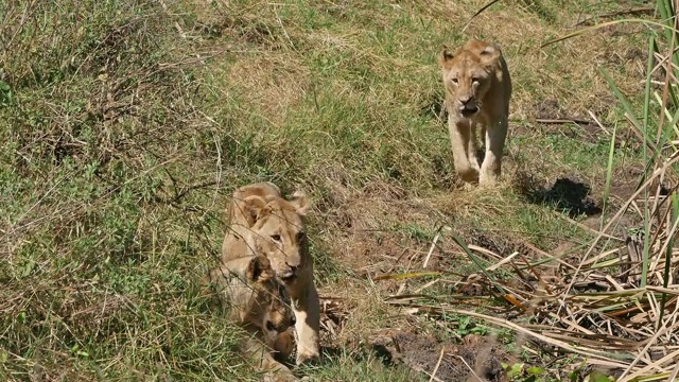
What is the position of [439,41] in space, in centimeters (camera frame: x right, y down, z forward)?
(103, -153, 2696)

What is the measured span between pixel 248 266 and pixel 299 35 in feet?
34.9

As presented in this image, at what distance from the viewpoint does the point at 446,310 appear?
16.6m

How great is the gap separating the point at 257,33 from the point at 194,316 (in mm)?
10714

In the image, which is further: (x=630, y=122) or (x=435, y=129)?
(x=435, y=129)

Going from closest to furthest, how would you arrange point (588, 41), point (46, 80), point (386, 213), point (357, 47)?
1. point (46, 80)
2. point (386, 213)
3. point (357, 47)
4. point (588, 41)

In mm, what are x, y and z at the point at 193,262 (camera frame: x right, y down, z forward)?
(-815, 400, 14696)

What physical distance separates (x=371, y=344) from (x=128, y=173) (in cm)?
198

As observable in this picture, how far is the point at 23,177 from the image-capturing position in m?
15.0

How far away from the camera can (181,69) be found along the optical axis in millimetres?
17221

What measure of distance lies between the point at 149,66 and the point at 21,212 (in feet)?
10.3

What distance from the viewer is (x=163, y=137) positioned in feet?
52.4

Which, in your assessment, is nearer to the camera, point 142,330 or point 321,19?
point 142,330

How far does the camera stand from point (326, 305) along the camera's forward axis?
16902mm

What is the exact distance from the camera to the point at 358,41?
25.0 metres

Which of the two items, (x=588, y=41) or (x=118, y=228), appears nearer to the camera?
(x=118, y=228)

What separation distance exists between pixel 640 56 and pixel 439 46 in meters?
4.45

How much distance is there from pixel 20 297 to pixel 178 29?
7823 mm

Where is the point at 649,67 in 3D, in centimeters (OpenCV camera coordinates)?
(164, -65, 1391)

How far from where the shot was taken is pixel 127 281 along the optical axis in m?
13.6

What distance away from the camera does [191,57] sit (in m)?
18.4

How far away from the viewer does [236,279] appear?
14.2 meters

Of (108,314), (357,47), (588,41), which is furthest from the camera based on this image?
(588,41)
